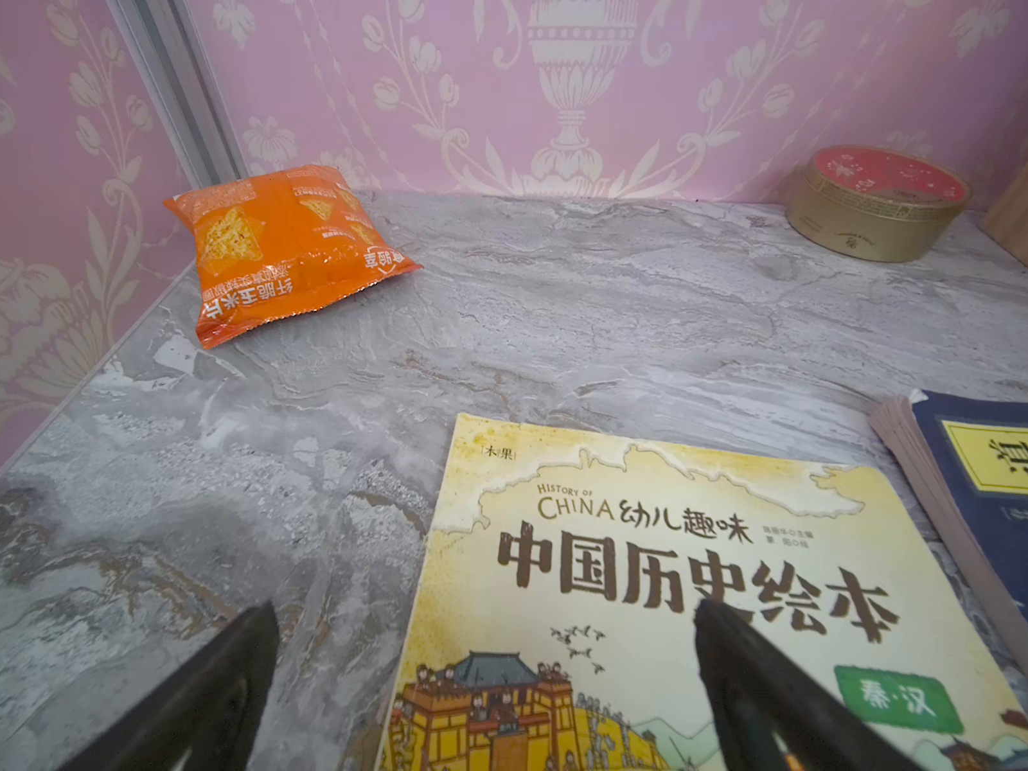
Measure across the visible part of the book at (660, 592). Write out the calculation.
Real span ≈ 19.3 cm
Edges: (417, 592), (952, 592)
Span in pixels = 952 - 417 = 535 px
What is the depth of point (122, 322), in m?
0.333
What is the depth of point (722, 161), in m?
0.387
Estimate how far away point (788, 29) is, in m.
0.323
